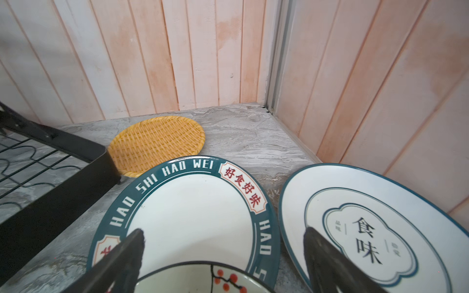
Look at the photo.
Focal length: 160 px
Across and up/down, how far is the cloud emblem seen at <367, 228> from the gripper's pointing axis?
right 17.8 centimetres; down 8.8 centimetres
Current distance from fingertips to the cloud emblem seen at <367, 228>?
21.1 centimetres
